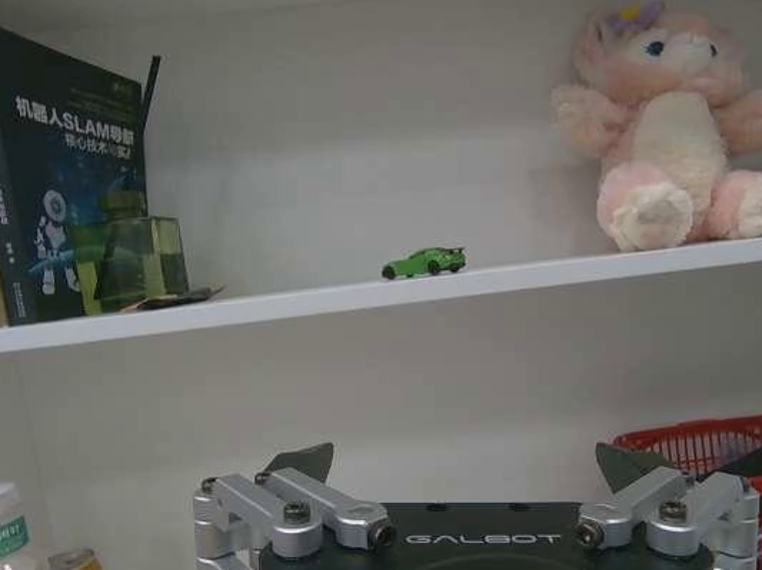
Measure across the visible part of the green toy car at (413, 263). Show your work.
Actual size ≈ 7.9 cm
Edges: (382, 268), (464, 257)
Apparent size = sqrt((464 - 382)^2 + (268 - 257)^2) = 83 px
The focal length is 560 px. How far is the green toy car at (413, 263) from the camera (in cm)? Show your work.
Depth = focal length * actual size / apparent size = 560 * 7.9 / 83 = 53.3 cm
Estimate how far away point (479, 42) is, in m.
0.66
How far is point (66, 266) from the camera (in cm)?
53.6
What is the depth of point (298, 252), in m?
0.68
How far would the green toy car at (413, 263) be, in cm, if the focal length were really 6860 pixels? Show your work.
Depth = focal length * actual size / apparent size = 6860 * 7.9 / 83 = 652.9 cm
